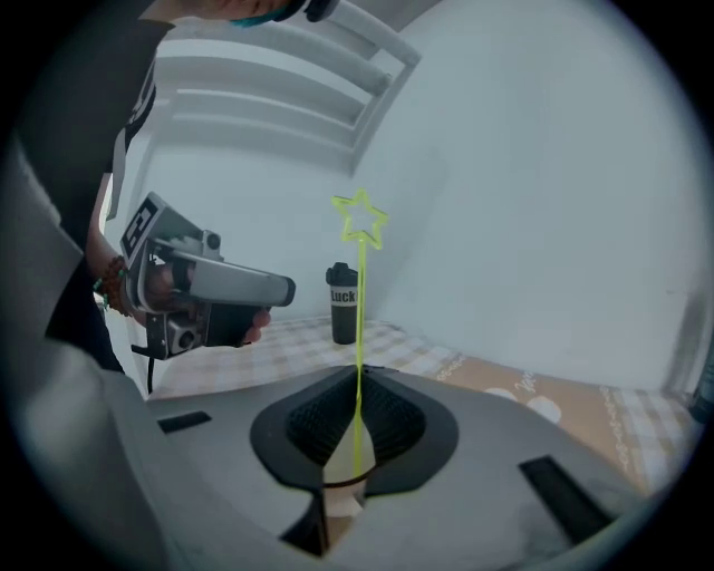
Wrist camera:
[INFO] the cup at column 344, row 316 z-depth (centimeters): 43.2
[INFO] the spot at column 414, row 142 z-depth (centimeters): 46.9
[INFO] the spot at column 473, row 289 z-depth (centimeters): 35.8
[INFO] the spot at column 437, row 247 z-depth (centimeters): 43.8
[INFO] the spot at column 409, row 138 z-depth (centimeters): 48.2
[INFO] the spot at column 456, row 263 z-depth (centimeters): 39.4
